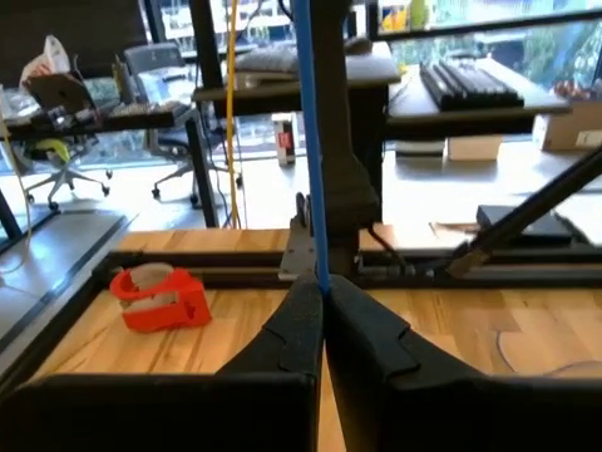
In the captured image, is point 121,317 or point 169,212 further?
point 169,212

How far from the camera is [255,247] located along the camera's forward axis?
1.770ft

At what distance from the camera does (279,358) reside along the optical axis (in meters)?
0.063

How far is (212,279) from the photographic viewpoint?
19.20 inches

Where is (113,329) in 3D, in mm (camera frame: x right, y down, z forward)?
(-208, 114, 434)

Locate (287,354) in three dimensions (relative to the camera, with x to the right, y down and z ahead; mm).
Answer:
(-2, 21, 65)

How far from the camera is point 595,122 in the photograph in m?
2.677

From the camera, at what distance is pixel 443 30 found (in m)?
2.514

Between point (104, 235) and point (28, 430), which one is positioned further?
point (104, 235)

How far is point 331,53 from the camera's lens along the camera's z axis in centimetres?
48.2

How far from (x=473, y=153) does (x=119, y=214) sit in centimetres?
222.8

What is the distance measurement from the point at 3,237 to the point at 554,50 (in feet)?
11.939

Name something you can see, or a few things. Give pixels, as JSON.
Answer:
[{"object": "blue cord", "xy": [310, 138]}]

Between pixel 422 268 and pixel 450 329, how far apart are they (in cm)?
8.7

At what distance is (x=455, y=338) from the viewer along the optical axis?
1.285 feet

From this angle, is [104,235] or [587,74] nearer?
[104,235]

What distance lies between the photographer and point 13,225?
89.48 inches
